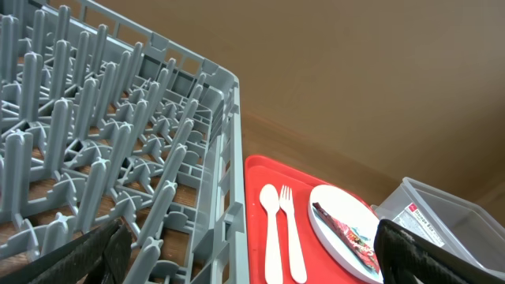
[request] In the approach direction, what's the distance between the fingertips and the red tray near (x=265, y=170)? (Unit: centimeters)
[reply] approximately 31.5 cm
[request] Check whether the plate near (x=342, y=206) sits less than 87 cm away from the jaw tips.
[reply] yep
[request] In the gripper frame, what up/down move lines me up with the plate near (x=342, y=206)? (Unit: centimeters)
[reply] down 24.5 cm
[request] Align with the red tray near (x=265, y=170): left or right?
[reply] right
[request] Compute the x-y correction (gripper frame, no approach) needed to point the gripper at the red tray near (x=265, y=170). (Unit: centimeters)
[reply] right 2.2 cm and down 17.3 cm
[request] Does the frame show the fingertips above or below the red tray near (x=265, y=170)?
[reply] below
